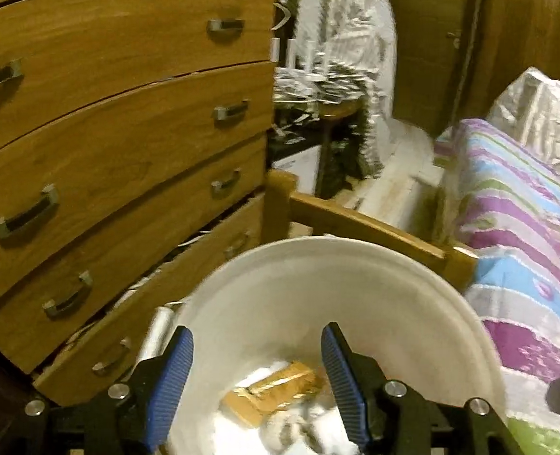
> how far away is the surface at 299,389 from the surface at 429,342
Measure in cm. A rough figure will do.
17
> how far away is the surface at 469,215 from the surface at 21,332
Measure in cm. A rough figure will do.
80
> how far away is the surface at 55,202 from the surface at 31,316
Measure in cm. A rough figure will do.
20
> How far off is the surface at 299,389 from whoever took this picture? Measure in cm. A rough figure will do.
32
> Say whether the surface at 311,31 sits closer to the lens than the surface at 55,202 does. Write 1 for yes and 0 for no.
0
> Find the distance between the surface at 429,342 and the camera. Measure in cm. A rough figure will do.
23
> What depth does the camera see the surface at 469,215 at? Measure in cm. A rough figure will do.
47
